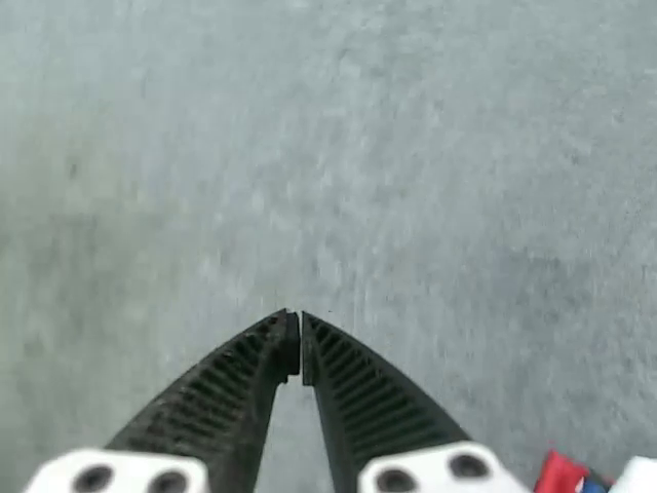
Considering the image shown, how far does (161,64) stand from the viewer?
1.133ft

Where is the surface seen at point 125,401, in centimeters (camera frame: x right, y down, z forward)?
(-12.7, 10.4, 30.2)

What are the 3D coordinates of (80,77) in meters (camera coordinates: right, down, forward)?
(-0.178, -0.119, 0.344)

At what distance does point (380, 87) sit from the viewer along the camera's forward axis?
350 millimetres

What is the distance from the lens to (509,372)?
12.51 inches

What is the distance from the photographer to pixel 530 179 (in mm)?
346

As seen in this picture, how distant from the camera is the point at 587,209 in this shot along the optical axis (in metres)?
0.345

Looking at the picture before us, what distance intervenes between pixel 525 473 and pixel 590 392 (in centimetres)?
7.2

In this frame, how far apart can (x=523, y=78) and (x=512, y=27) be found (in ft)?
0.136

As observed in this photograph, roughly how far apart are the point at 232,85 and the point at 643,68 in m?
0.316

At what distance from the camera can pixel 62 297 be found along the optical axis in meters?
0.312

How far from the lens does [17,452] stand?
0.966ft

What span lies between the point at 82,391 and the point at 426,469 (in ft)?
0.959

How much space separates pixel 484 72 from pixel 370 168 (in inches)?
4.62

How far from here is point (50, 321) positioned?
308 mm

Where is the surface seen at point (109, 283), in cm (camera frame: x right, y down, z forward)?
(-14.4, 2.9, 31.5)

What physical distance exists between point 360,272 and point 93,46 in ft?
0.847

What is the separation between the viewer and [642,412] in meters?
0.322
